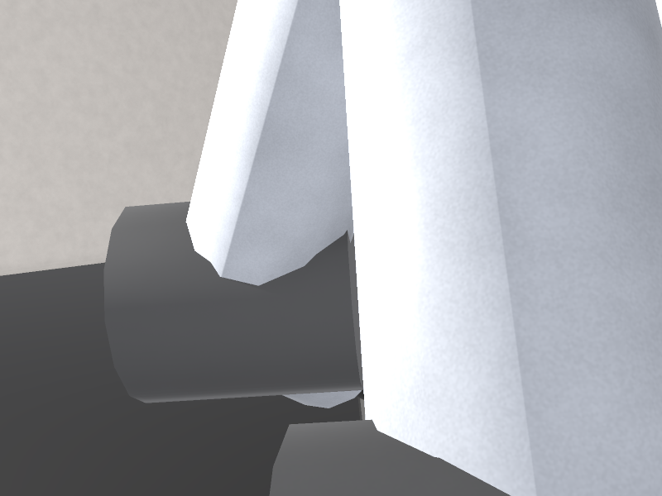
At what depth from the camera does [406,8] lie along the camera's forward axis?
143 mm

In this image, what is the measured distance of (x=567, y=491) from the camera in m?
0.11

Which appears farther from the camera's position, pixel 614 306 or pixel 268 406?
pixel 268 406

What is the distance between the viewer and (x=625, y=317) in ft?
0.37

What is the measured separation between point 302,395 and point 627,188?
0.25 m

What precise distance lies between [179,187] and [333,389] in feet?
12.74

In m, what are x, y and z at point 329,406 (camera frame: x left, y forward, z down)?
(0.001, 0.364, 0.082)

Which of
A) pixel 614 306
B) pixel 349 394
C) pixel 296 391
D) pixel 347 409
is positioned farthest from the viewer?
pixel 347 409

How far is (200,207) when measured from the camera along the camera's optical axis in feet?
0.95

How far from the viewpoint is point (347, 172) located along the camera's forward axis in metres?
0.27

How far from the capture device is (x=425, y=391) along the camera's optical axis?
0.12 meters

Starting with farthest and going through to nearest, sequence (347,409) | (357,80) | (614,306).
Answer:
(347,409), (357,80), (614,306)

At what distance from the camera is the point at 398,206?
13.5 centimetres

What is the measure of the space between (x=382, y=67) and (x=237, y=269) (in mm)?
155

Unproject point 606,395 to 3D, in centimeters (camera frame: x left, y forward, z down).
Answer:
(-4.3, 10.9, 2.3)

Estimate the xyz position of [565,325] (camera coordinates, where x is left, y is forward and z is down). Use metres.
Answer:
(-0.038, 0.113, 0.013)

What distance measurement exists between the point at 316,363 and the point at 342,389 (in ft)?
0.11

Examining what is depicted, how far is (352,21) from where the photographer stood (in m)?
0.16

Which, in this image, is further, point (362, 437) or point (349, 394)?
point (349, 394)

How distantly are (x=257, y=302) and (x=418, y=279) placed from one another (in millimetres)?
167

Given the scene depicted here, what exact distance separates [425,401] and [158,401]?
0.766ft

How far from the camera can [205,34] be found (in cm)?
420.6

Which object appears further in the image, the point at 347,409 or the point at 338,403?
the point at 347,409
